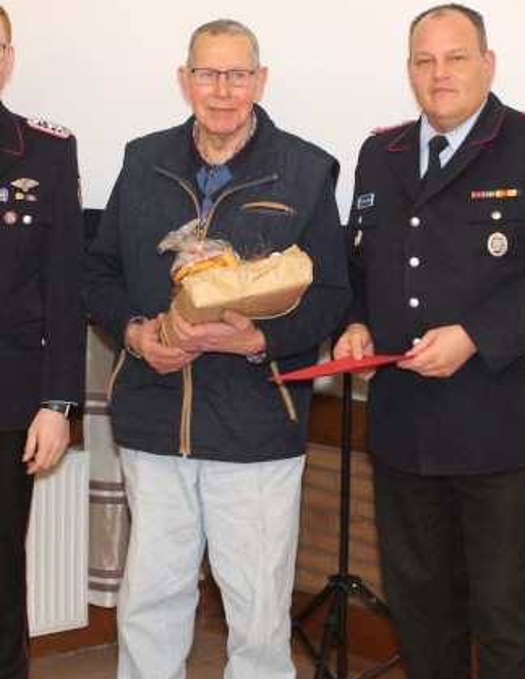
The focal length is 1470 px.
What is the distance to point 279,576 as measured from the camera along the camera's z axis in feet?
10.4

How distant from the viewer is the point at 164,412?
10.3 ft

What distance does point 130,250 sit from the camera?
10.5ft

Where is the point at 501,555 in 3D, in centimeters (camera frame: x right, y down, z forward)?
(47, 42, 292)

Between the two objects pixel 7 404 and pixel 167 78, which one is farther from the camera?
pixel 167 78

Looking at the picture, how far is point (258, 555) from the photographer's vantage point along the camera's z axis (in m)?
3.14

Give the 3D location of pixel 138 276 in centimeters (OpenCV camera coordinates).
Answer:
(-27, -14, 317)

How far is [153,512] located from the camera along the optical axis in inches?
126

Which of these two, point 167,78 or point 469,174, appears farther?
point 167,78

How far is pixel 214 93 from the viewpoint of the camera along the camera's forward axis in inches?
119

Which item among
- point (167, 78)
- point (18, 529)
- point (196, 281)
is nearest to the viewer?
point (196, 281)

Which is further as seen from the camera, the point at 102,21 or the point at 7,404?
the point at 102,21

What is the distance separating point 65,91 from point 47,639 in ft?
5.19

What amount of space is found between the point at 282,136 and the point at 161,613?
42.7 inches

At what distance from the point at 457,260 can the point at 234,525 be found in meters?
0.75

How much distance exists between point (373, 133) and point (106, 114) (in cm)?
116

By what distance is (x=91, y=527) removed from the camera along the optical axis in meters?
4.27

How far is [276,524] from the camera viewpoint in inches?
124

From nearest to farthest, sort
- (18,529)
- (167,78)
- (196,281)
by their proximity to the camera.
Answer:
1. (196,281)
2. (18,529)
3. (167,78)

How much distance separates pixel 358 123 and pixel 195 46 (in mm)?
624

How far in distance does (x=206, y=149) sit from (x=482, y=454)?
2.87 ft

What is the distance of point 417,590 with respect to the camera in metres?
3.09

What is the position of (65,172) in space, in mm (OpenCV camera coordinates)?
(-442, -375, 3284)
